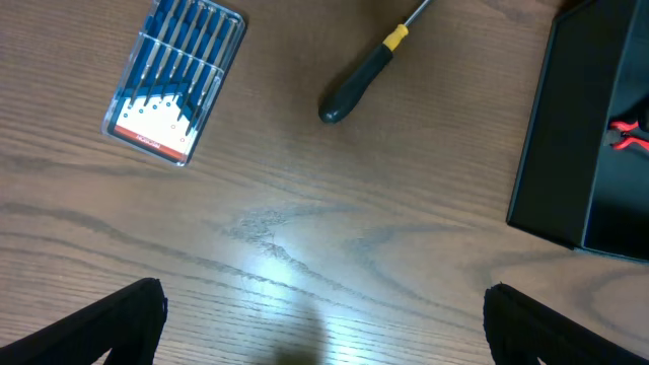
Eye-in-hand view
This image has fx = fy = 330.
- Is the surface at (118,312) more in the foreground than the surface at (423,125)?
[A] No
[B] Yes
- [B]
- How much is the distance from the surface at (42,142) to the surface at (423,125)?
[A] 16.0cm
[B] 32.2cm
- [B]
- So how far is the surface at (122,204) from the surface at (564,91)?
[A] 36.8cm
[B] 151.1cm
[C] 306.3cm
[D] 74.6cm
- [A]
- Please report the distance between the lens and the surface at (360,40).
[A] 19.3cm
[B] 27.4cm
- [B]
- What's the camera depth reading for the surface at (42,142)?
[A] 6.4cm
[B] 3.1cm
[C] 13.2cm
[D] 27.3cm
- [D]
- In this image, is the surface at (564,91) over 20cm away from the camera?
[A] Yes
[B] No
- [A]
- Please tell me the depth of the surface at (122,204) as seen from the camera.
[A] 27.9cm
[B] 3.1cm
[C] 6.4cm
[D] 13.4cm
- [A]
